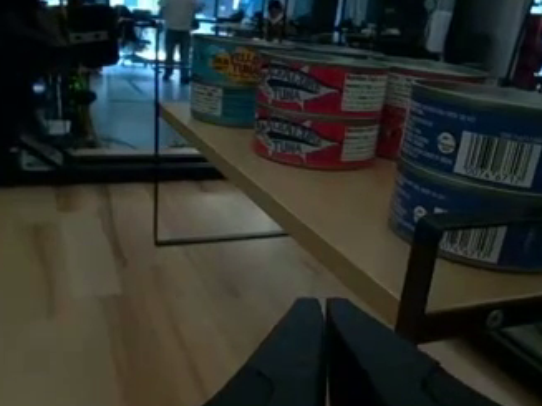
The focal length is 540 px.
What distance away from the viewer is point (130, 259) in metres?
0.517

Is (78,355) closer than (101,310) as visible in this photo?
Yes

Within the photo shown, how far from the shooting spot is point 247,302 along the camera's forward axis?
46.1cm

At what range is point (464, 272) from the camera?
20.9 cm

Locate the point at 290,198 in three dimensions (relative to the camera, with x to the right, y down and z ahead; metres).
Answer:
(0.010, -0.002, 0.275)

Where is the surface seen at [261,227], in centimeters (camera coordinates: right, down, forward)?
(-1.2, 3.0, 63.0)

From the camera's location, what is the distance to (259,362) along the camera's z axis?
75 mm

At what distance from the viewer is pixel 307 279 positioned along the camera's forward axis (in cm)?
51.4

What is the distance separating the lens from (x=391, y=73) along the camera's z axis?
1.175ft

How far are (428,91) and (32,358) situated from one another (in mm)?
306

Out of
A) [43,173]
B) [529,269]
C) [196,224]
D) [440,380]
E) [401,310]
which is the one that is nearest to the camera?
[440,380]

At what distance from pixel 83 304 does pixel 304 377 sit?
1.313ft

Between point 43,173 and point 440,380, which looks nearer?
point 440,380

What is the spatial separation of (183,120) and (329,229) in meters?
0.235

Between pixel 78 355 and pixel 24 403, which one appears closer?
pixel 24 403

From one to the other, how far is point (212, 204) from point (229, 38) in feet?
0.965

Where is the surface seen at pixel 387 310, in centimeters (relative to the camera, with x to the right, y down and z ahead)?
(4.1, 3.8, 18.7)

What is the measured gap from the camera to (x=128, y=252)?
53.3cm

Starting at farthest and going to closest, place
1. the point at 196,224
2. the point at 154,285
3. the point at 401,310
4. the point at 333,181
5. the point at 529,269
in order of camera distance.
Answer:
the point at 196,224 → the point at 154,285 → the point at 333,181 → the point at 529,269 → the point at 401,310

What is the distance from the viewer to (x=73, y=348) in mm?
374

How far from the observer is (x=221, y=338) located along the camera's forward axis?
40.5 cm

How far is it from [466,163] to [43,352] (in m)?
0.308
